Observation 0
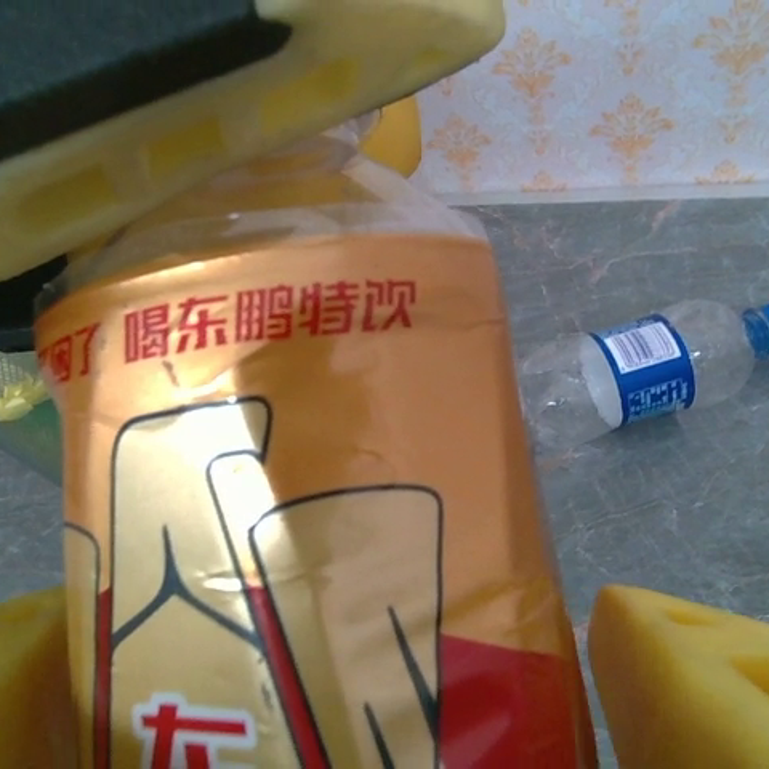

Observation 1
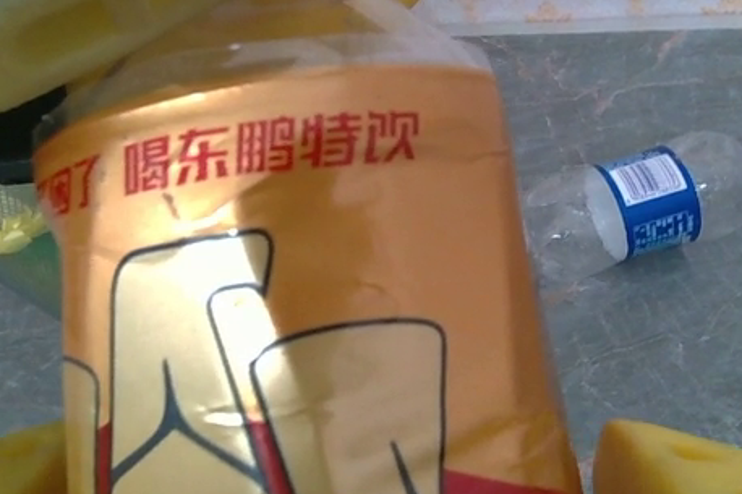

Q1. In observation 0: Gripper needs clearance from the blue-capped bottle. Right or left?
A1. left

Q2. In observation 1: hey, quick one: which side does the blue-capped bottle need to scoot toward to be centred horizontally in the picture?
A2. left

